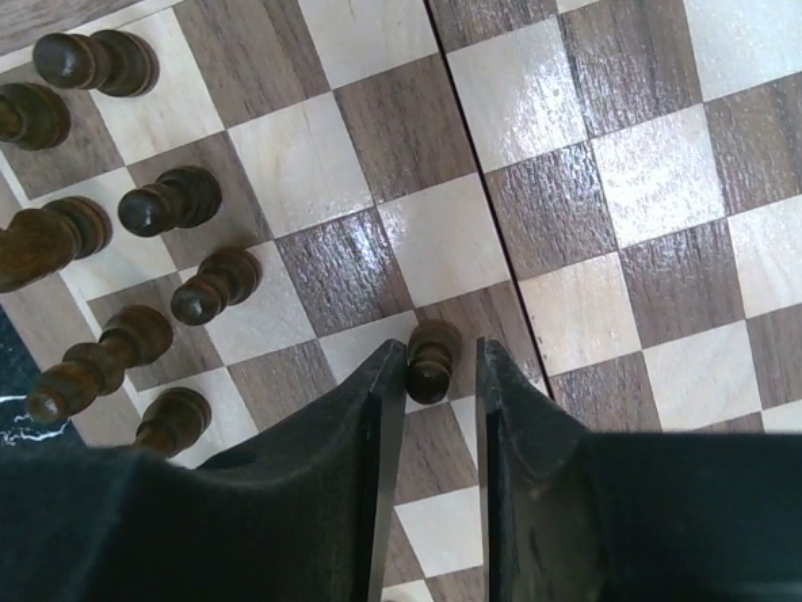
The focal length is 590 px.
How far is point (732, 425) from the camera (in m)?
0.173
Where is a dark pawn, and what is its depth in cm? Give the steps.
Location: (174, 202)
Opposite edges: (157, 179), (181, 226)
Apparent size = sqrt((181 - 157)**2 + (226 - 179)**2) = 53 px
Actual size ~ 1.2 cm
Depth = focal length * actual size / apparent size = 590 * 1.2 / 53 = 13.4 cm
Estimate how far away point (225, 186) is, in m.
0.154
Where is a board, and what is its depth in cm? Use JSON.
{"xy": [557, 157], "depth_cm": 15.1}
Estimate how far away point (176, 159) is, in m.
0.152
